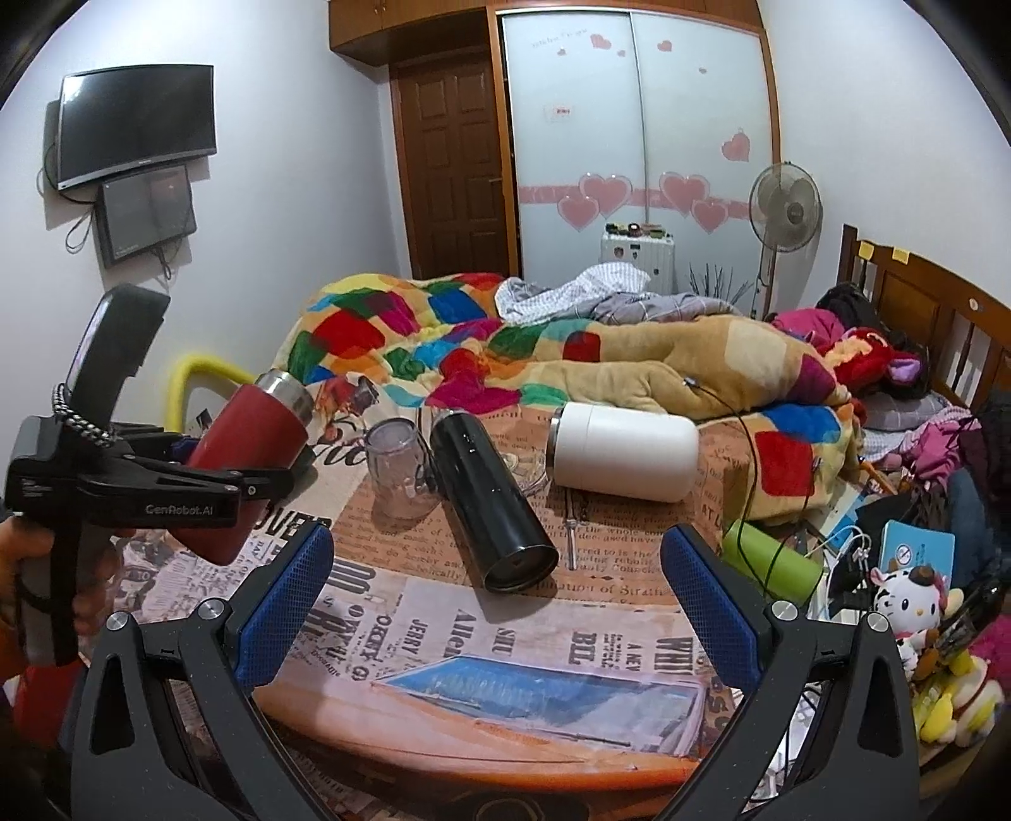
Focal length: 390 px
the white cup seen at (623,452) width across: 81 millimeters
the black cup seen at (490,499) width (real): 58 millimeters
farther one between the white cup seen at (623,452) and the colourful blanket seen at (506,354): the colourful blanket
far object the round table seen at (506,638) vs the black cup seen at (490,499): the black cup
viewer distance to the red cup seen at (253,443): 197 millimeters
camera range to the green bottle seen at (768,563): 393 millimeters
